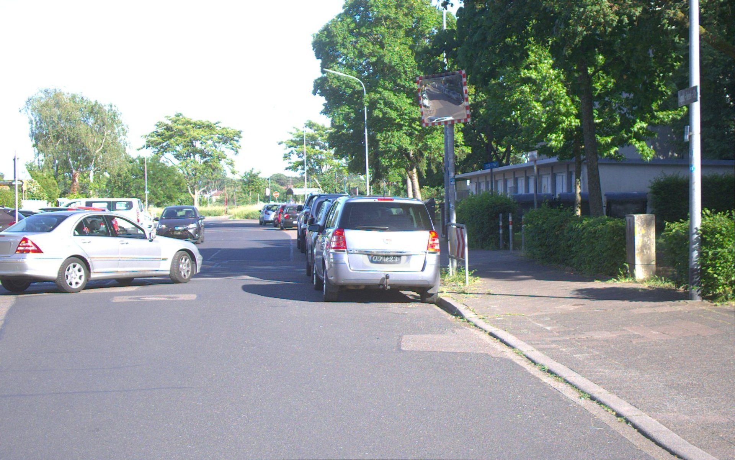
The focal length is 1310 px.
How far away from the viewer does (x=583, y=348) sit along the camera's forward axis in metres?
12.4

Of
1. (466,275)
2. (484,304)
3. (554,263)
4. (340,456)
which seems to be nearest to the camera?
(340,456)

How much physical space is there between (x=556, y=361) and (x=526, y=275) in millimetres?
9766

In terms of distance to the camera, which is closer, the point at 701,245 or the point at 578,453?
the point at 578,453

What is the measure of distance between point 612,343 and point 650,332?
0.81 metres

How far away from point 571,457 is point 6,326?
9.18m

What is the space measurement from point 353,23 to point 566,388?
67.1 meters

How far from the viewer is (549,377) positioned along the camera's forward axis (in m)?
10.4

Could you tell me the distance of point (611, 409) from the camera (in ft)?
29.7

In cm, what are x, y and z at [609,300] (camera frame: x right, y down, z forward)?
(311, 95, 1670)

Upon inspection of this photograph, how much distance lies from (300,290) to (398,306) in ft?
8.68

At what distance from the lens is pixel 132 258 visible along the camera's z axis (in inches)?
932

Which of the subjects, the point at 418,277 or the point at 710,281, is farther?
the point at 418,277

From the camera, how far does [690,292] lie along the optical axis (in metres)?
16.6

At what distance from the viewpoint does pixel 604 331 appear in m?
13.5

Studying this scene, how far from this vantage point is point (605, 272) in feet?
69.0

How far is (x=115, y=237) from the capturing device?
76.8 ft

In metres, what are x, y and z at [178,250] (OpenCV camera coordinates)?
(-3.50, 0.48, 24.66)

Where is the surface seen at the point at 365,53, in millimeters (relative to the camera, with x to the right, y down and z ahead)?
(-7, -9979, 76845)

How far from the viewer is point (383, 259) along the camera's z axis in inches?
753

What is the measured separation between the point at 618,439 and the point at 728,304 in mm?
7908

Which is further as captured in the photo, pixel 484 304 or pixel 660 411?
pixel 484 304

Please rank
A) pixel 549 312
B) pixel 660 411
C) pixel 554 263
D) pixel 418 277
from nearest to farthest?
pixel 660 411 → pixel 549 312 → pixel 418 277 → pixel 554 263
